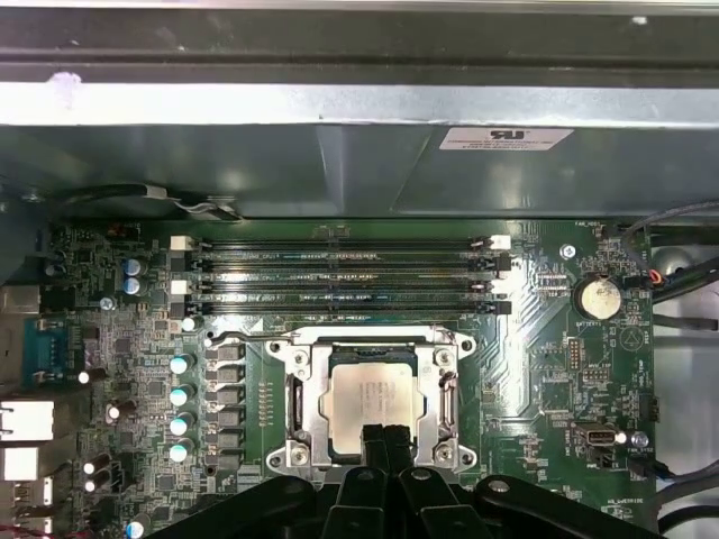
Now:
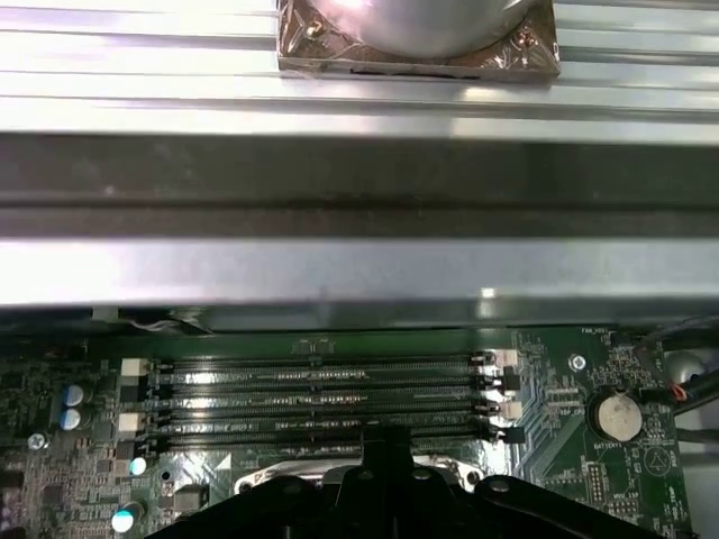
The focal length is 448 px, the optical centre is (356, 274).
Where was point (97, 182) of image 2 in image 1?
[172, 42]
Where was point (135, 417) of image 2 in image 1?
[183, 283]
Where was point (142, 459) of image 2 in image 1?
[190, 319]
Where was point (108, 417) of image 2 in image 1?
[161, 287]
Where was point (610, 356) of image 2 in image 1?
[599, 247]
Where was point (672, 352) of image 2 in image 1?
[662, 247]
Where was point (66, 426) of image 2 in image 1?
[129, 291]
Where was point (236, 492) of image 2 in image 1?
[267, 348]
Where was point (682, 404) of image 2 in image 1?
[661, 292]
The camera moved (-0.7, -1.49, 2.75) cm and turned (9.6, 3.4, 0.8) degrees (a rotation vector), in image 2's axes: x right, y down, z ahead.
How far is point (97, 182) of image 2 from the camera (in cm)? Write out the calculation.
Match in image 1: (172, 42)
Lens distortion: small
With the camera's turn undone = (172, 42) rotated by (-9.6, -3.4, -0.8) degrees = (151, 128)
Disparity in x = 151 − 97 = 54 px
Pixels from centre = 151 − 356 = -205 px
Depth = (focal length × move right − pixels from centre × move ahead) ÷ disparity = (448 × (-0.7) − (-205) × 2.75) ÷ 54 = (-313.6 − (-563.75)) ÷ 54 = 250.15 ÷ 54 = 4.6 cm
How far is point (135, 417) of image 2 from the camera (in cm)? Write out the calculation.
Match in image 1: (183, 283)
Lens distortion: small
With the camera's turn undone = (183, 283) rotated by (-9.6, -3.4, -0.8) degrees = (149, 363)
Disparity in y = 363 − 417 = -54 px
Pixels from centre = 363 − 274 = 89 px
Depth = (focal length × move down − pixels from centre × move ahead) ÷ disparity = (448 × (-1.49) − 89 × 2.75) ÷ (-54) = (-667.52 − 244.75) ÷ (-54) = -912.27 ÷ (-54) = 16.9 cm
